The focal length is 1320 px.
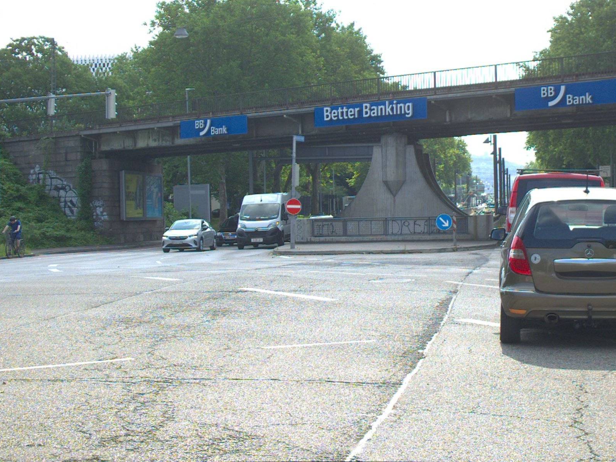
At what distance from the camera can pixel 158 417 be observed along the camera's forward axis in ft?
32.7

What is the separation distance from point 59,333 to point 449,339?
461cm

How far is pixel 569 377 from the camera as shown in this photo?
1196cm

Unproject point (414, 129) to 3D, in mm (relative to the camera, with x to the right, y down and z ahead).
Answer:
(4994, -4737, 61993)

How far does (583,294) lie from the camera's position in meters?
13.2

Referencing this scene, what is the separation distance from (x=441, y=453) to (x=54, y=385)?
4.36 m

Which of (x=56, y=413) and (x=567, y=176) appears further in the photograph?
(x=567, y=176)

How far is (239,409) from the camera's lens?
10375 millimetres

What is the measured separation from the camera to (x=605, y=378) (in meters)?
12.0

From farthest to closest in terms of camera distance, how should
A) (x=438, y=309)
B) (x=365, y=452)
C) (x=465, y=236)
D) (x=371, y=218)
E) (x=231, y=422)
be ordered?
(x=371, y=218), (x=465, y=236), (x=438, y=309), (x=231, y=422), (x=365, y=452)

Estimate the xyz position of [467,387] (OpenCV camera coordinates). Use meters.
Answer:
(1.38, 1.35, 11.46)

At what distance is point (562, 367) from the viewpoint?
42.3 feet

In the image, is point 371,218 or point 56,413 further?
point 371,218

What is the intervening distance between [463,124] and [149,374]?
48580 millimetres

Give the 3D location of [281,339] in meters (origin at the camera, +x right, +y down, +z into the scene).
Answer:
(-0.30, 1.22, 14.94)

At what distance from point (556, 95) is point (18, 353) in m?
41.4

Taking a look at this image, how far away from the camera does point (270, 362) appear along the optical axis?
43.1ft

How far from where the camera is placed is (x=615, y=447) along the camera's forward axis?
8734 mm

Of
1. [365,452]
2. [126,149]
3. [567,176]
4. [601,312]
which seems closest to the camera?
[365,452]

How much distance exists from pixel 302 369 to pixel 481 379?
1727 mm

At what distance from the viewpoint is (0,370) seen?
12.7 metres

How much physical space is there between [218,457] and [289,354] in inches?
198

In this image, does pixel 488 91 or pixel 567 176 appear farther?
pixel 488 91
